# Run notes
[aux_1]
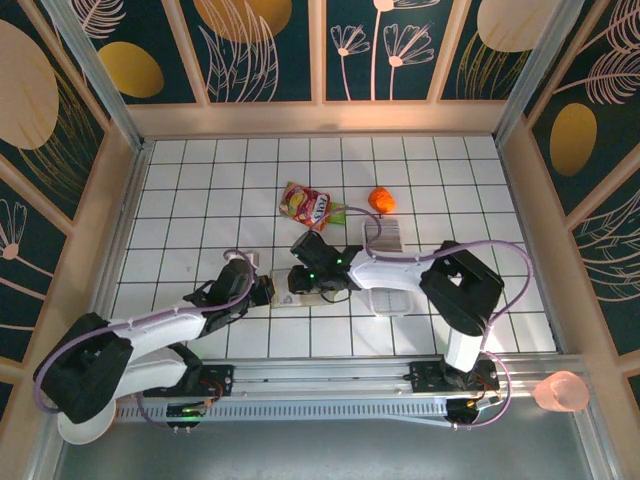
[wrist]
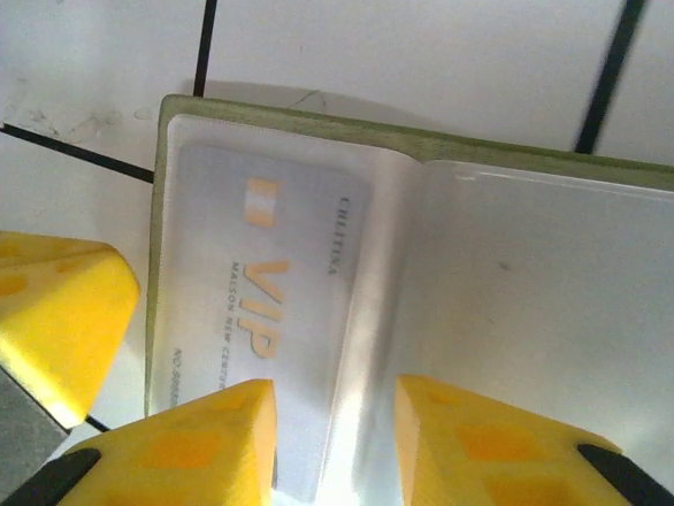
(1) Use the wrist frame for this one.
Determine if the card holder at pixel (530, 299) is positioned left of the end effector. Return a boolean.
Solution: false
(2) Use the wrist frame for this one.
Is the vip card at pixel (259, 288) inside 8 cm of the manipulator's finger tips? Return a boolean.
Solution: true
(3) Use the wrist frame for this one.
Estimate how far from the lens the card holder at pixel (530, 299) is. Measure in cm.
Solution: roughly 8.8 cm
